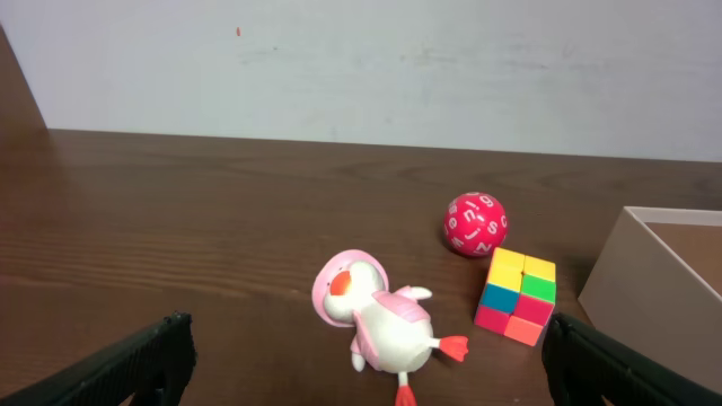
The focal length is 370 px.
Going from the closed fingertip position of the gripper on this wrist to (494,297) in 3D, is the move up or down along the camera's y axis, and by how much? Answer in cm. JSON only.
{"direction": "down", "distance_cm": 3.8}

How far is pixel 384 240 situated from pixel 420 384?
16.4cm

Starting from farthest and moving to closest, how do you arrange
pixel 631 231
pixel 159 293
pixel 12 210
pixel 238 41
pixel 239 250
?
pixel 238 41
pixel 12 210
pixel 239 250
pixel 159 293
pixel 631 231

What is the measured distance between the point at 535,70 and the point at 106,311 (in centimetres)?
59.6

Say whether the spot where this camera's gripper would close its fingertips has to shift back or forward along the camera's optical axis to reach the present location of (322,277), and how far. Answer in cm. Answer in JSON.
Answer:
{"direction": "forward", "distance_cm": 18.8}

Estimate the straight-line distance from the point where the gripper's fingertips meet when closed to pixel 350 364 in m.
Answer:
0.193

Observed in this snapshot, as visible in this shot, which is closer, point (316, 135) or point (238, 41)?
point (238, 41)

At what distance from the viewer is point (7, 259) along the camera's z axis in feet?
1.130

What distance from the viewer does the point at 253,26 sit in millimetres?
511

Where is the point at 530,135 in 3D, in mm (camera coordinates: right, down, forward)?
(271, -111, 595)

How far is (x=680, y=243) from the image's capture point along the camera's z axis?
29.4cm

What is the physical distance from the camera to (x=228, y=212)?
0.429 meters

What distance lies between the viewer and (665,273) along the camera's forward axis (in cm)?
23.6

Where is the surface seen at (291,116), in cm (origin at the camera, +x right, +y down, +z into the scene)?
(-11.6, -13.9, 58.5)

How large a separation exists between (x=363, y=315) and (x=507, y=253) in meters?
0.135

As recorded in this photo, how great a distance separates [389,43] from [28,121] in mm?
580

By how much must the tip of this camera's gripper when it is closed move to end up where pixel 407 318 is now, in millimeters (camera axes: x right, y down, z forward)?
(30, 44, 153)

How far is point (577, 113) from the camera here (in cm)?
57.3

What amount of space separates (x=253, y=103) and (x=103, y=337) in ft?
1.295

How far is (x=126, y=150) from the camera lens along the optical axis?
556mm

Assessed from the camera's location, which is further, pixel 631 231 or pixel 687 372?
pixel 631 231

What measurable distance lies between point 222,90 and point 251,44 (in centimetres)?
8.7

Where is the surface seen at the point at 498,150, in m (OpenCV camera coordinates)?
(0.224, -0.089, 0.612)

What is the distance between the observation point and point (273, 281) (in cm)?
33.7

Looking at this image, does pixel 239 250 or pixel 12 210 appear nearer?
pixel 239 250

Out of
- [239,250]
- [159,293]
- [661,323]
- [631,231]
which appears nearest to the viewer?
[661,323]

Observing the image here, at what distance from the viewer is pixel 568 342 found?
0.275ft
